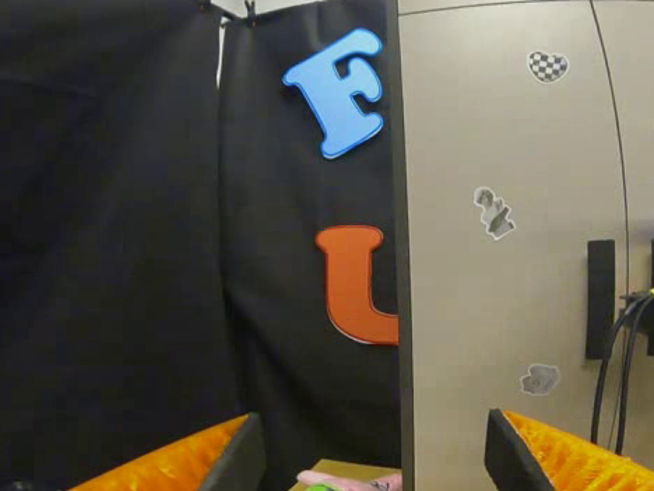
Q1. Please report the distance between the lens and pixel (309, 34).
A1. 104.3 cm

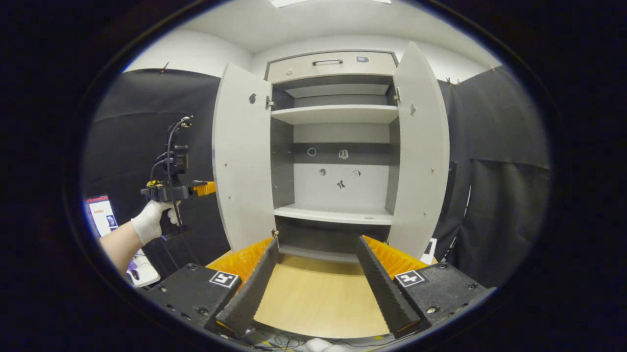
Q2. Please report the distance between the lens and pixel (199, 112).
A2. 77.0 cm

